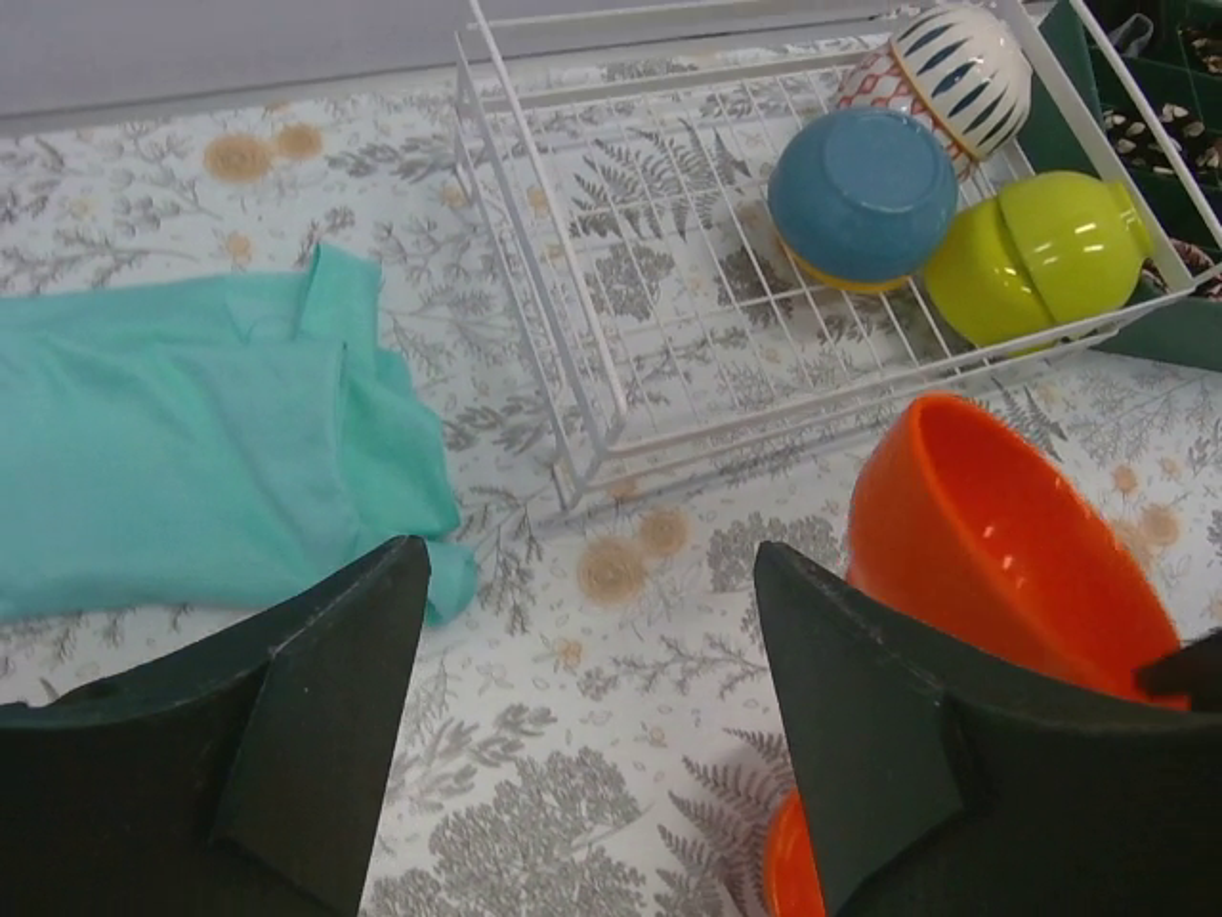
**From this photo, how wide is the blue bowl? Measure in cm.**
10.9

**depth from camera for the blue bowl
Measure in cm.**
43.2

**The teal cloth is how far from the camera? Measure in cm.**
39.5

